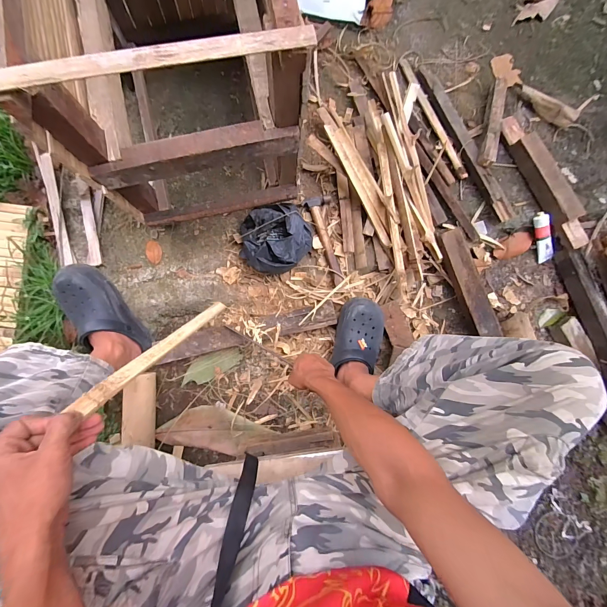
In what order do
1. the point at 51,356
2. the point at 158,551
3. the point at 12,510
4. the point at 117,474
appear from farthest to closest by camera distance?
the point at 51,356
the point at 117,474
the point at 158,551
the point at 12,510

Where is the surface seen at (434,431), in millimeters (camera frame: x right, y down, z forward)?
(183, 180, 434)

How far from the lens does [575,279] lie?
83.5cm

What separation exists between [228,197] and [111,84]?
12.54 inches

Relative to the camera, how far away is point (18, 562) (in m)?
0.250

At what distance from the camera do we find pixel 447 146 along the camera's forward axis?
2.734ft

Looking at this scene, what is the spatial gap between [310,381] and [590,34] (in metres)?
1.277

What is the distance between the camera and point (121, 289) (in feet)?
2.534

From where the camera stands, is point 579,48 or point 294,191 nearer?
point 294,191

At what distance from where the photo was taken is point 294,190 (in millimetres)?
740

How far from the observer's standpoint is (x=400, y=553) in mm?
393

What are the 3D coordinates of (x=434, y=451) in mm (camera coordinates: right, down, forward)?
(176, 199, 416)

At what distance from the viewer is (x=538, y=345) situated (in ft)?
1.348

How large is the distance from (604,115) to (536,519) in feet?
3.706

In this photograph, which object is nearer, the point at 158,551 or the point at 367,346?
the point at 158,551

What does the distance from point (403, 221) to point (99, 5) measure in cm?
74.3

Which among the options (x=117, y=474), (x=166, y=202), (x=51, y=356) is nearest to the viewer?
(x=117, y=474)

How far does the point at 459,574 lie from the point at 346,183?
2.506ft

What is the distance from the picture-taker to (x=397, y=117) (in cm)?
73.5

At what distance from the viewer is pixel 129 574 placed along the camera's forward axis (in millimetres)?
341

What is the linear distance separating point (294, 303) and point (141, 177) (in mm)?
437

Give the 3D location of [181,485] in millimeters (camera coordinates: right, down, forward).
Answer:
(-165, 247, 418)

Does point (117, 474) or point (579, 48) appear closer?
point (117, 474)
